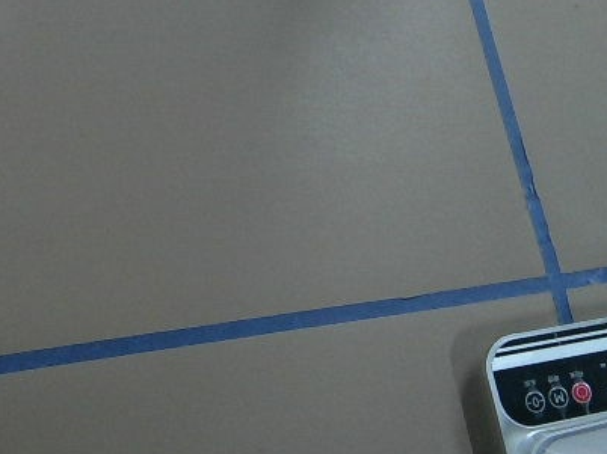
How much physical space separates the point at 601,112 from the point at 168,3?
293mm

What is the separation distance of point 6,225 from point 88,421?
4.66 inches

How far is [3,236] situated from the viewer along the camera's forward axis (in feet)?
1.243

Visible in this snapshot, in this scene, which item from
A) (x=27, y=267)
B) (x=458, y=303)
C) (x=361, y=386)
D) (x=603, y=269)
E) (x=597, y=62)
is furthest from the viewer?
(x=597, y=62)

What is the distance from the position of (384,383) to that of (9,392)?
207mm

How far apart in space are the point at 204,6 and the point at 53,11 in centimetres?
9.3

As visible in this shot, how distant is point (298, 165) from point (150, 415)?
0.562ft

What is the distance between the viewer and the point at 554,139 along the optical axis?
47.6cm

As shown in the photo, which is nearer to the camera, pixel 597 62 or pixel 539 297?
pixel 539 297

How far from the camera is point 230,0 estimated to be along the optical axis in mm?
450

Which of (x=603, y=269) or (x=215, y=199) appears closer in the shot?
(x=215, y=199)

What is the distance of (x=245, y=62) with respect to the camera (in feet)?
1.448

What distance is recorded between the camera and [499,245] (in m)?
0.446

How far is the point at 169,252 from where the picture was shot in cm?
39.8

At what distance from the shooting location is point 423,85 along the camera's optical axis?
1.527 feet

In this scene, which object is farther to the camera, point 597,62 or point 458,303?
point 597,62

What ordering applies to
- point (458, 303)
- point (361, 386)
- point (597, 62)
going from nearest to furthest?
point (361, 386), point (458, 303), point (597, 62)

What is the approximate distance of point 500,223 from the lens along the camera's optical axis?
0.450m

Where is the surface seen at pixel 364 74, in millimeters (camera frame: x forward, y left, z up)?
(458, -38, 97)

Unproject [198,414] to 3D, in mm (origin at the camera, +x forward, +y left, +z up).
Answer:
(378, 57, -103)

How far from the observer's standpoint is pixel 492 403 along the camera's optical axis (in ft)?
1.310

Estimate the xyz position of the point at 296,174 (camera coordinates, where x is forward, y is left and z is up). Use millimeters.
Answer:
(429, 4, 32)

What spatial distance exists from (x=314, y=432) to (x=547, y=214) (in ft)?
0.666
